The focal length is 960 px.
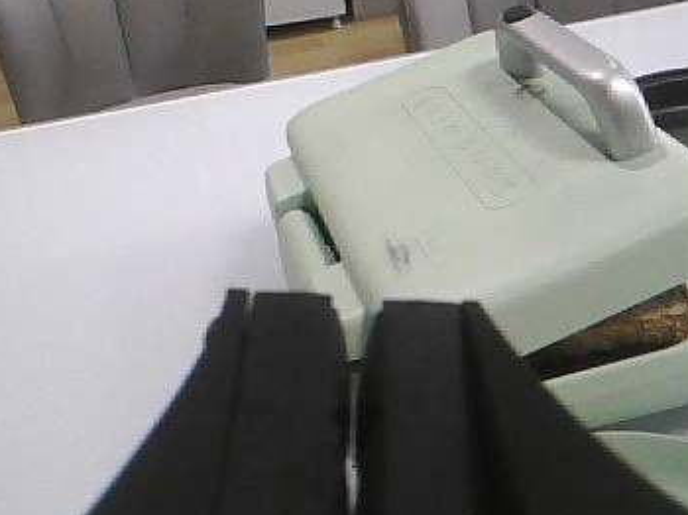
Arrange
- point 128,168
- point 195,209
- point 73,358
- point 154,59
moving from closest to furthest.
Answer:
point 73,358 → point 195,209 → point 128,168 → point 154,59

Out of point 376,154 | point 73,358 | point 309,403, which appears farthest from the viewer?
point 73,358

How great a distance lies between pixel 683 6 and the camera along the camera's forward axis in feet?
3.255

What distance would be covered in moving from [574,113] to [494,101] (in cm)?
5.4

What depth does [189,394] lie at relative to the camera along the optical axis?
0.306 feet

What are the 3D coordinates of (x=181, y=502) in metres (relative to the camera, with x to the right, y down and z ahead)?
(-0.012, 0.019, 0.078)

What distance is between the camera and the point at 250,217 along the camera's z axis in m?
0.702

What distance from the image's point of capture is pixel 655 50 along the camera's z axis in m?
0.899

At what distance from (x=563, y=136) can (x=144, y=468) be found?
0.413 metres

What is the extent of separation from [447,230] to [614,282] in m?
0.079

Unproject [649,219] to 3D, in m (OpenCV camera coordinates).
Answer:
(0.128, -0.016, 0.403)

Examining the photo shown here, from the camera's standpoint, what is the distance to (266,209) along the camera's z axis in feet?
2.323

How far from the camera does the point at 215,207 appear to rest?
2.363ft

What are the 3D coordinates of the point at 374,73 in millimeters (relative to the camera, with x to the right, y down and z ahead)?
(29, -178, 921)

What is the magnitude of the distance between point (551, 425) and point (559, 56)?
0.397 meters

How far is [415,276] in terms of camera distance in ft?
1.386

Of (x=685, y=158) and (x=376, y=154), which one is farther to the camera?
(x=376, y=154)

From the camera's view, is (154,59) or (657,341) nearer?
(657,341)

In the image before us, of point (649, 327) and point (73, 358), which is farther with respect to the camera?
point (73, 358)

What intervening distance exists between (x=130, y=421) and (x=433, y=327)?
1.442ft

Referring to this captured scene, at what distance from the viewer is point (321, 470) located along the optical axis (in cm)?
8.7

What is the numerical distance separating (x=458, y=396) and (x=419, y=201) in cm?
37.2

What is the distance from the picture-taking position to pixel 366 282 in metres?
0.438
